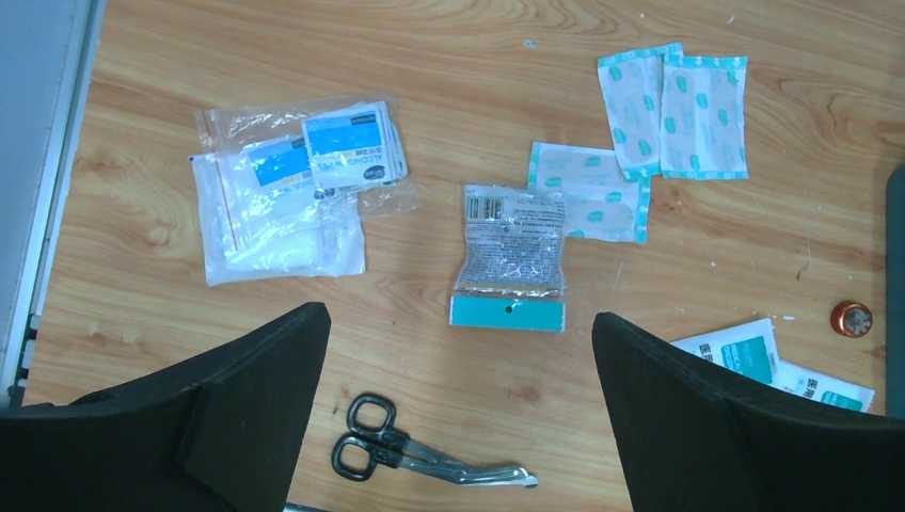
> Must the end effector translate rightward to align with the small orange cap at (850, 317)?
Yes.
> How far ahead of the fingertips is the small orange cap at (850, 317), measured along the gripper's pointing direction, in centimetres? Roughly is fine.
10 centimetres.
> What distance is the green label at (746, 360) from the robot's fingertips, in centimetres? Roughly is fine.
28 centimetres.
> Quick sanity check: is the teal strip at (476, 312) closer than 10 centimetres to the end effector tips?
No.
